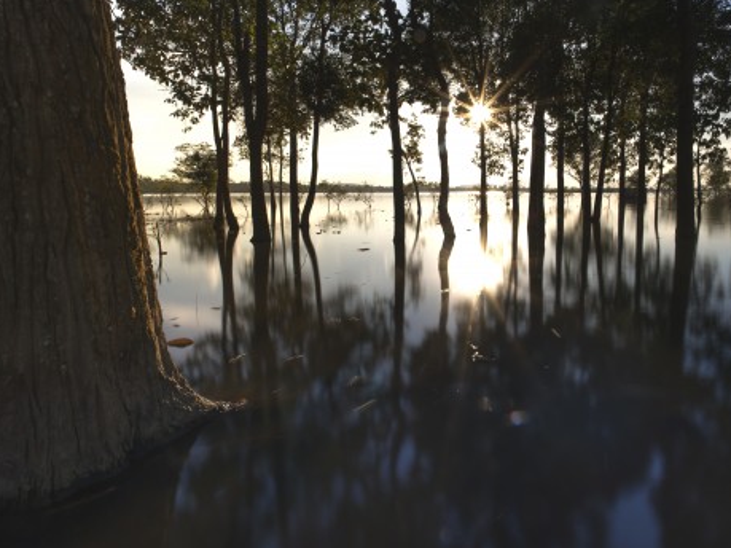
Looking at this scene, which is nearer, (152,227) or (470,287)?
(470,287)

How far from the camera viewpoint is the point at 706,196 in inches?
2181

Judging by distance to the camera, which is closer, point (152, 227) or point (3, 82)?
point (3, 82)

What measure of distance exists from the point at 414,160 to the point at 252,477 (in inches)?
1004

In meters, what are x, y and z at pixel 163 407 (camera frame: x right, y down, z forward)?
(-1.55, 1.03, 4.26)

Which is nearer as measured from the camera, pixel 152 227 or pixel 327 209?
pixel 152 227

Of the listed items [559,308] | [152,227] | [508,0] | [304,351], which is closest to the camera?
[304,351]

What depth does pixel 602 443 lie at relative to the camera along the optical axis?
3.80 m

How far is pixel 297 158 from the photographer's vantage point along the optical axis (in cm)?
2292

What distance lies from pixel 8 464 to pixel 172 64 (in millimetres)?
20305

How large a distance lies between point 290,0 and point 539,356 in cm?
1920

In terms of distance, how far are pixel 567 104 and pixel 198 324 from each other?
15833 millimetres

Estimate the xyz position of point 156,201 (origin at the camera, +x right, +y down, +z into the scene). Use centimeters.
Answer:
(-2895, -1107, 7329)

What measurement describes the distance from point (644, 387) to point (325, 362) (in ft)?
12.3

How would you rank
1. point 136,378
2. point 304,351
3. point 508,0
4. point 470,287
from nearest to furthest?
point 136,378 < point 304,351 < point 470,287 < point 508,0

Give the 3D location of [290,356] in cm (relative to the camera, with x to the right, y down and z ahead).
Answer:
(-89, 103, 664)

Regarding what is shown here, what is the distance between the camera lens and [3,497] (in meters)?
3.42

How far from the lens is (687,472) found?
329 cm

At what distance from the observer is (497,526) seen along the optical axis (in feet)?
9.54

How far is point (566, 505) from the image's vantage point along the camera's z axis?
3048 millimetres

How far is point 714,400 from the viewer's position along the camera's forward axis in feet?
14.6

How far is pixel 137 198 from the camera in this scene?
13.4ft

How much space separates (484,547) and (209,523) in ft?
5.58
